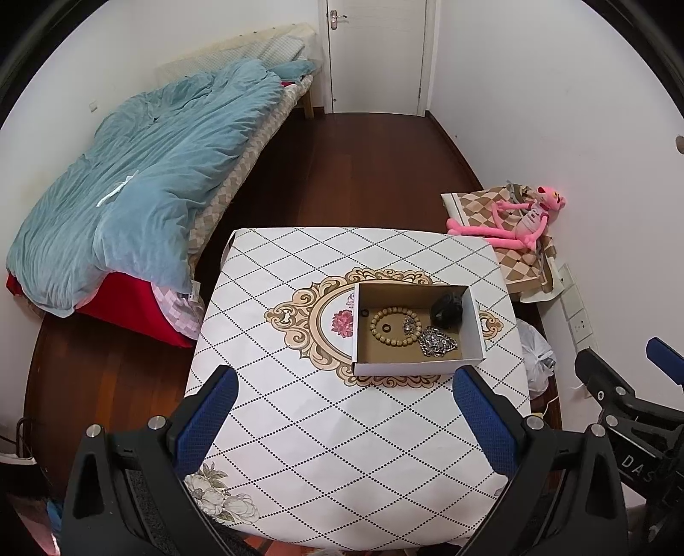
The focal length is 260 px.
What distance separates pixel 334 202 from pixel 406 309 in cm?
98.6

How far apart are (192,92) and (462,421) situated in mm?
2121

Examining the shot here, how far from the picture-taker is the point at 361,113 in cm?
202.9

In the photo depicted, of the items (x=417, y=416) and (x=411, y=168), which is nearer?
(x=417, y=416)

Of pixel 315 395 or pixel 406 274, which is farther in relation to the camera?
pixel 406 274

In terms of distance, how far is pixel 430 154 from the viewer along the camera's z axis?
1.586m

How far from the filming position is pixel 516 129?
0.802 metres

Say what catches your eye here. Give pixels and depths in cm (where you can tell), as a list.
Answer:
- patterned table [321, 427]: 33.3 cm
- wooden bead bracelet [391, 324]
- silver chain [435, 341]
- blue duvet [149, 183]: 43.0 cm
- open cardboard box [478, 329]: 33.2 cm

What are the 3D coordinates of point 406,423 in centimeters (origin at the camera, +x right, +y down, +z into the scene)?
(9.0, 18.9, 33.3)

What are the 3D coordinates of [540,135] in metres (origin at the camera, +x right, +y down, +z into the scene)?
(0.752, -0.593, 0.659)

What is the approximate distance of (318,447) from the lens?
318 mm

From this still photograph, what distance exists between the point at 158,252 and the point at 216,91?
1.375 m

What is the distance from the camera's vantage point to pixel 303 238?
1.732ft

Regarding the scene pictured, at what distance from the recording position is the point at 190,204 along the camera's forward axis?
0.501 m

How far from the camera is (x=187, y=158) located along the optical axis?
53.1 cm

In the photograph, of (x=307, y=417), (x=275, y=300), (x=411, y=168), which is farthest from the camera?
(x=411, y=168)

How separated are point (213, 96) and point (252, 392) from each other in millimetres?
1577

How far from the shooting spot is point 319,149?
161.8 centimetres
